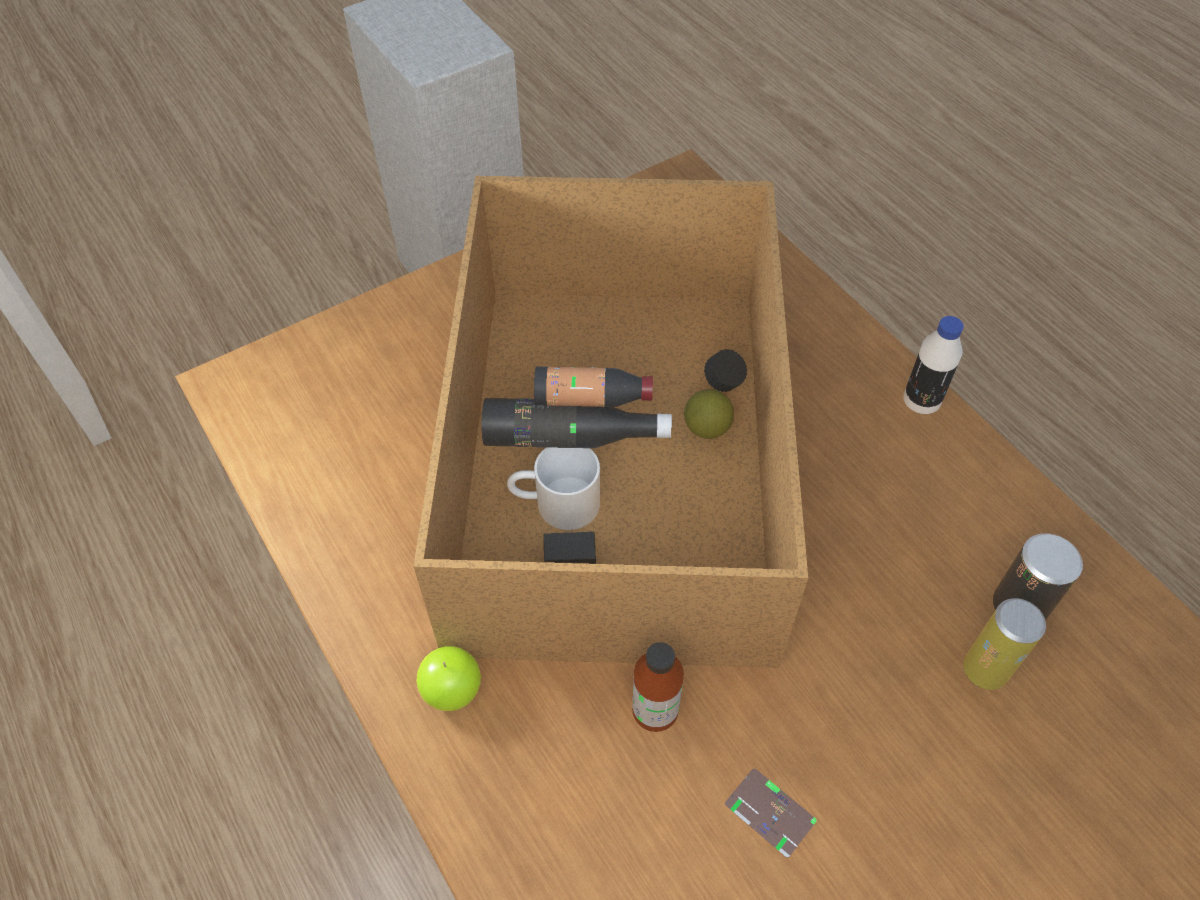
the bottle at x=657, y=688 camera distance	1.11 m
point-to-point distance point x=615, y=254–the mug at x=563, y=478	0.35 m
depth to the mug at x=563, y=478	1.39 m
which nearer point x=586, y=607 vs the cap at x=725, y=370	point x=586, y=607
depth offset point x=1147, y=46 relative to point x=615, y=254	1.85 m
point x=963, y=593 depth from viewpoint	1.29 m
